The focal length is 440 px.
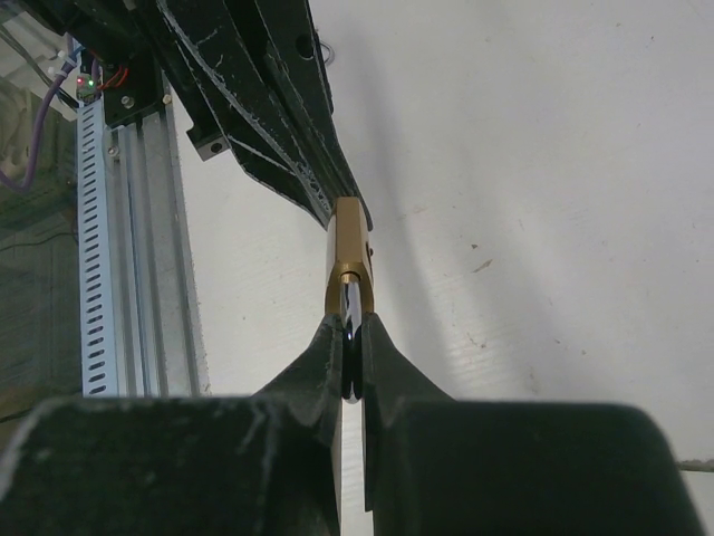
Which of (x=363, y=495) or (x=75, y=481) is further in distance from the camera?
(x=363, y=495)

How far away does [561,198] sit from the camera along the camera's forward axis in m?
0.31

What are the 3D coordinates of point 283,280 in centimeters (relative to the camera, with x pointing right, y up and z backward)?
(-6.1, -0.8, -35.5)

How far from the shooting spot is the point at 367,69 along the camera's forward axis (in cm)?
39.2

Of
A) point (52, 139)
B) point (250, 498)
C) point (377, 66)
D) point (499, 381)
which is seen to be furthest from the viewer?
point (52, 139)

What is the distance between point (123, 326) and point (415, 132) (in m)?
0.31

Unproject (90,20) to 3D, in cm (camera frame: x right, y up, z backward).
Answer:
(-26.7, 25.0, -42.9)

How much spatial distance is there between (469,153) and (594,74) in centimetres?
11.1

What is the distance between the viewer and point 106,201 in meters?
0.44

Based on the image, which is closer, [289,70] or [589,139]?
[289,70]

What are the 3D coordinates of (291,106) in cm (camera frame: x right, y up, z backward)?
(-2.8, 6.8, -18.0)

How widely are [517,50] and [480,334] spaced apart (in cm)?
23.6

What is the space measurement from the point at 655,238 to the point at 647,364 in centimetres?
8.4

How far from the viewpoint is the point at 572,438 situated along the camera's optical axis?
33 millimetres

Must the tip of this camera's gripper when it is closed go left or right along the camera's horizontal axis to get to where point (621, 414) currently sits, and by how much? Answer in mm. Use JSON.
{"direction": "right", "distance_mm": 22}

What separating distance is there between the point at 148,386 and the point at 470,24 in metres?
0.42

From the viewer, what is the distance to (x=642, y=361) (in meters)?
0.27

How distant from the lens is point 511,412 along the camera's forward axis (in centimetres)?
3.4

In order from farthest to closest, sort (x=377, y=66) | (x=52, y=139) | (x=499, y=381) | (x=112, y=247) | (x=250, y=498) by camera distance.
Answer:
(x=52, y=139), (x=112, y=247), (x=377, y=66), (x=499, y=381), (x=250, y=498)

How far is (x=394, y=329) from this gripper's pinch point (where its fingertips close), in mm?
173

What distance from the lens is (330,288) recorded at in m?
0.15

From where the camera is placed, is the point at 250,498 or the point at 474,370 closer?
the point at 250,498

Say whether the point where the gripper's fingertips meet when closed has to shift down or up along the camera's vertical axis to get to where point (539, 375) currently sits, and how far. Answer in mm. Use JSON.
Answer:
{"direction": "down", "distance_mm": 51}

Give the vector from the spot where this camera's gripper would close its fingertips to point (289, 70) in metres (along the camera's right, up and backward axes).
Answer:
(-0.026, 0.098, -0.024)

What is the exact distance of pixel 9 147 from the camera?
78.3 cm

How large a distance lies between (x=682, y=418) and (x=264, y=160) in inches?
11.01

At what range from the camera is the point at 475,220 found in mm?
324
